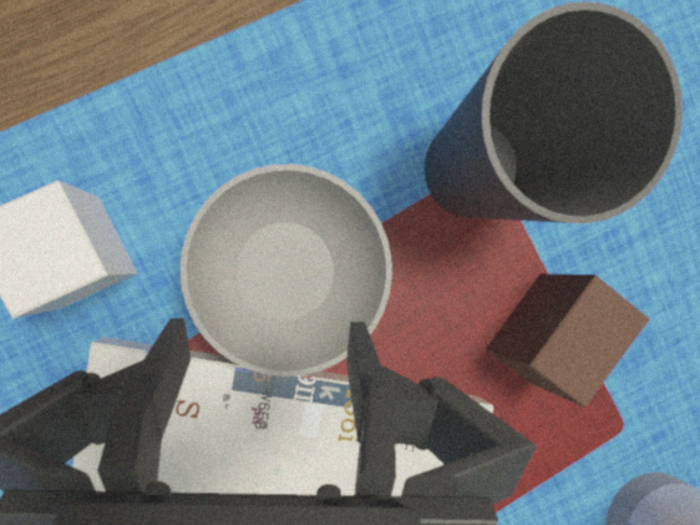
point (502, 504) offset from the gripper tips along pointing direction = 1.7 inches
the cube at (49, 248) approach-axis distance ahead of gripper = 2.3 inches
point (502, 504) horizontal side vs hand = Right
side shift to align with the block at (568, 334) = 6.0 inches right
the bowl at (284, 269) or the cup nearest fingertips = The bowl
